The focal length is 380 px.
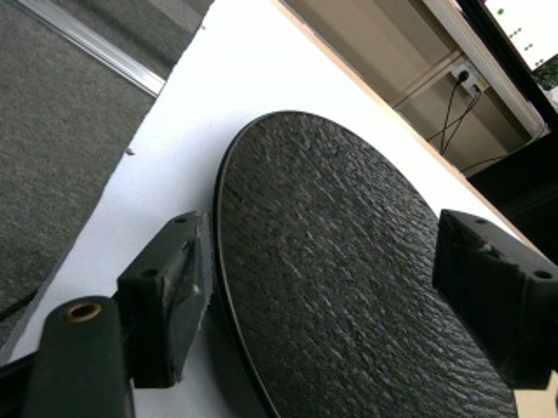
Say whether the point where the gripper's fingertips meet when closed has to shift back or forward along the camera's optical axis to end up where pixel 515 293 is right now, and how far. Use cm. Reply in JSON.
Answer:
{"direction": "back", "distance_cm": 4.3}

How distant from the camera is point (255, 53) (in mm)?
263

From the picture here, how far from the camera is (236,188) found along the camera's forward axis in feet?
0.485

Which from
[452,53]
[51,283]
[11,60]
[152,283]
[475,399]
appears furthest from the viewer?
[452,53]

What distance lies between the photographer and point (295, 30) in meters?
0.343

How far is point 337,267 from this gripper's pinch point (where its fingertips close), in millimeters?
73

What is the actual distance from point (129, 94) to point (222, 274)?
1.150 metres

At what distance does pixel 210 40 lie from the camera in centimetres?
23.1

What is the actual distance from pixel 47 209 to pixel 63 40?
532 millimetres

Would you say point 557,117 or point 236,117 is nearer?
point 236,117

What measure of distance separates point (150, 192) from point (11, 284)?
0.729 meters

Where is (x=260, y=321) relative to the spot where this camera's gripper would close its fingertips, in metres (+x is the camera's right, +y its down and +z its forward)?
(-0.021, 0.030, 0.014)

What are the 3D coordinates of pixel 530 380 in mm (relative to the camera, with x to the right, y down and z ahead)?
(49, 34, 71)

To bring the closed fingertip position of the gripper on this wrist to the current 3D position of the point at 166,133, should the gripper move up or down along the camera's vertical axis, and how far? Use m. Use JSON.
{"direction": "up", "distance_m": 0.041}

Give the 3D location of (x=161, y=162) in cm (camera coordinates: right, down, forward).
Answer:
(-4.8, -1.9, 15.7)

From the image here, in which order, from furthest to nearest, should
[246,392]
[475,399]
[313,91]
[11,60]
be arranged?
[11,60]
[313,91]
[475,399]
[246,392]

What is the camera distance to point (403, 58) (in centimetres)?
128.8

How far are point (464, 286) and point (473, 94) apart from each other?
1.423 meters

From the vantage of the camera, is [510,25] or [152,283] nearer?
[152,283]

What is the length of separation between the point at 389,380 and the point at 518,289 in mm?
114

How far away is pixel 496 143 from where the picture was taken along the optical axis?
4.476 ft

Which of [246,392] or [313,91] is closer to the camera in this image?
[246,392]

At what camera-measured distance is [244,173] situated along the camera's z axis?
158 millimetres

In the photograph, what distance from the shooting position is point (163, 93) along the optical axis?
179 mm

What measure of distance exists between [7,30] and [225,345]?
45.47 inches

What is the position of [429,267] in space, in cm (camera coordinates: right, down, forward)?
(9.4, 3.6, 23.1)

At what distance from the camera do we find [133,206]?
138 millimetres
